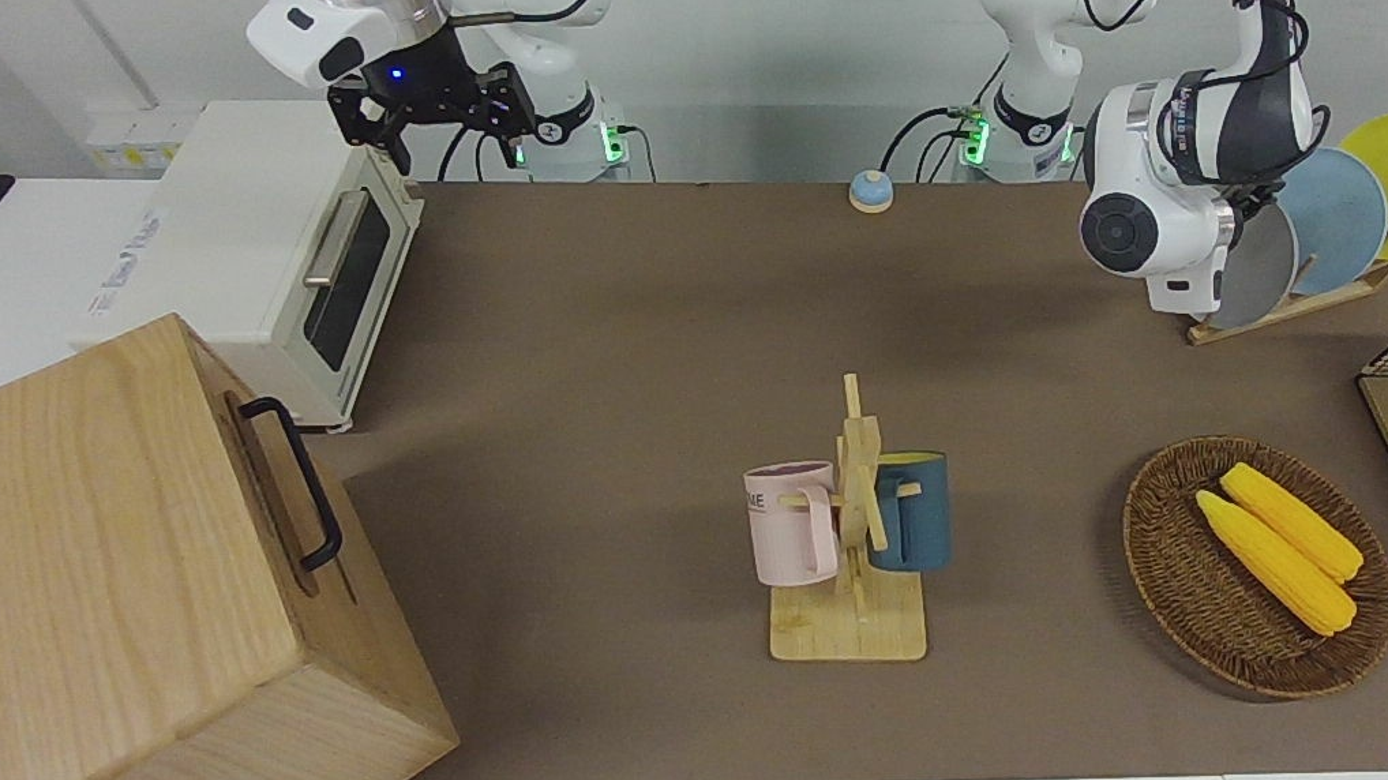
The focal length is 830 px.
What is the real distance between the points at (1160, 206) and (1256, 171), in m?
0.077
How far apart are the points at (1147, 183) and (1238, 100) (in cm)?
9.5
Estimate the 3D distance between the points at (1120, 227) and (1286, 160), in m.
0.138
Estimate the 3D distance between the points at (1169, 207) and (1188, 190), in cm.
9.0
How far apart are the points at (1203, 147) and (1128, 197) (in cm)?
7.1
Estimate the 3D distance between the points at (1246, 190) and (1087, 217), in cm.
25.7
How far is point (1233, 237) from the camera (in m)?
0.864
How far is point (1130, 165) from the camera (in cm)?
73.5
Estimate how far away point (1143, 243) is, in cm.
72.3
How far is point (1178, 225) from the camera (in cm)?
73.2
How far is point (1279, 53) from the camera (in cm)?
68.5
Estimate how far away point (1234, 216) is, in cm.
85.6
